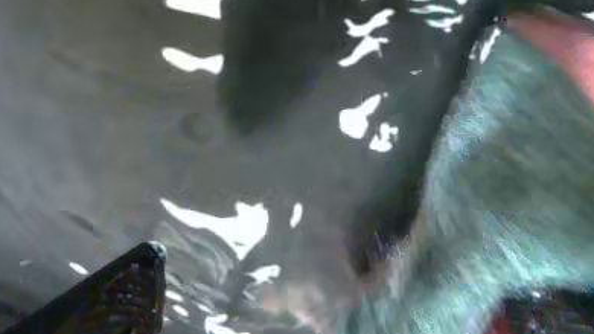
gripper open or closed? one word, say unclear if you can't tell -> Unclear
Report the depth value at the point located at x=78, y=49. Measure in inches. -> 4.2
wrist cam says up or down from the gripper axis for the point located at x=78, y=49? -> up
In which direction and by how much should the end effector translate sideways to align with the point located at x=78, y=49? Measure in inches. Positive means right. -> -2.2
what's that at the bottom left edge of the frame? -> It's a dark, textured tip, probably one of the gripper's fingers.
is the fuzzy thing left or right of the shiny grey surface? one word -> Right
